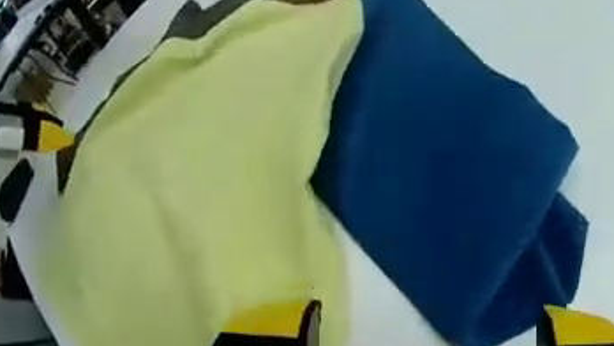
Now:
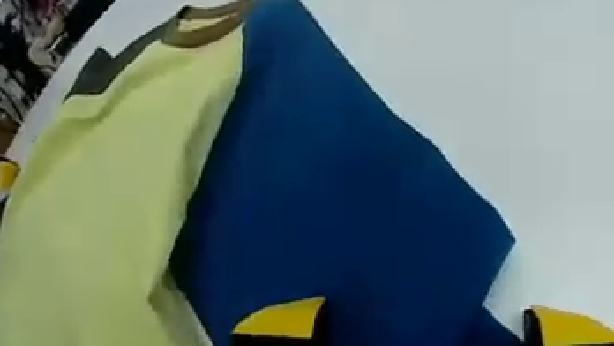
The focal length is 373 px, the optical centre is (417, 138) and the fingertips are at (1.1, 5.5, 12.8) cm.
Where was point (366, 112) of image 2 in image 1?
[468, 65]
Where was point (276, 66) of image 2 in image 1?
[389, 24]
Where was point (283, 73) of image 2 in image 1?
[396, 30]
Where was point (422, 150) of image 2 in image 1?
[516, 92]
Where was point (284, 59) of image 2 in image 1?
[396, 19]
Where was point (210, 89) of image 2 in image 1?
[342, 35]
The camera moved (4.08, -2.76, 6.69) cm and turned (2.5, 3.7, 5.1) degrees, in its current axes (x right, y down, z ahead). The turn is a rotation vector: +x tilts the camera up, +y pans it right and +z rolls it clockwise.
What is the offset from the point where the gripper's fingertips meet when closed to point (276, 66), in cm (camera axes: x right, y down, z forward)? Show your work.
Match in image 1: (389, 24)
Lens distortion: too large to triangulate
Depth by eye ≈ 20.9 cm
Right of the camera ≈ -8.5 cm
Down from the camera ≈ -4.3 cm
From the fingertips = (right, down, depth) − fingertips = (-8.5, -4.3, 20.9) − (1.1, 5.5, 12.8) = (-9.6, -9.8, 8.1) cm
Would the fingertips close on that exact spot? no
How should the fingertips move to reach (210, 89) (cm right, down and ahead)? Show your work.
Match in image 1: (342, 35)
Lens distortion: too large to triangulate
Depth by eye ≈ 21.1 cm
Right of the camera ≈ -13.3 cm
Down from the camera ≈ -3.2 cm
From the fingertips = (right, down, depth) − fingertips = (-13.3, -3.2, 21.1) − (1.1, 5.5, 12.8) = (-14.4, -8.7, 8.3) cm
Would the fingertips close on that exact spot? no
